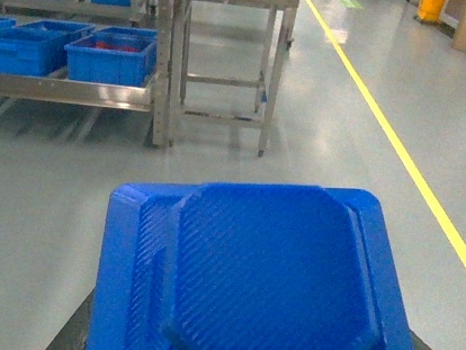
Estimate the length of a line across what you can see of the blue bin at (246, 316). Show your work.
Physical size ≈ 4.6 cm
Endpoints: (91, 316), (405, 316)
Size in the image = 405 − 91 = 314 px
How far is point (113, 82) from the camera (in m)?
2.036
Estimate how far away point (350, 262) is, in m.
0.067
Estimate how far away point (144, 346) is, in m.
0.065
